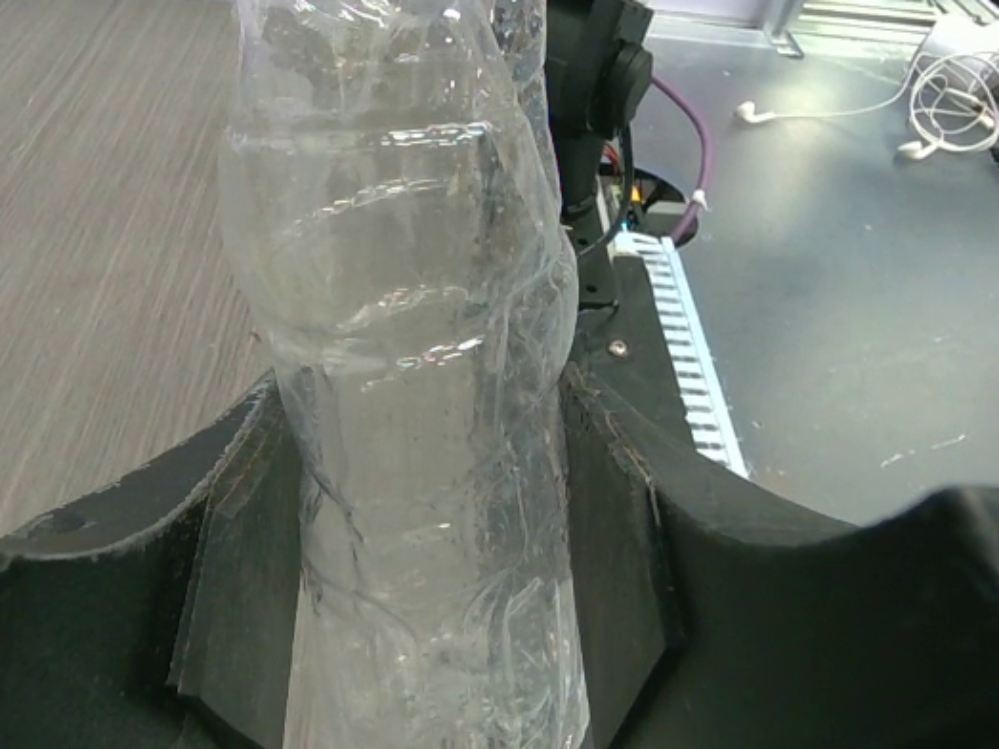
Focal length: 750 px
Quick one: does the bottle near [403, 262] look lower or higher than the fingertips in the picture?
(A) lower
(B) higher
B
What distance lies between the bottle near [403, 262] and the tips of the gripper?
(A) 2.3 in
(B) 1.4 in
A
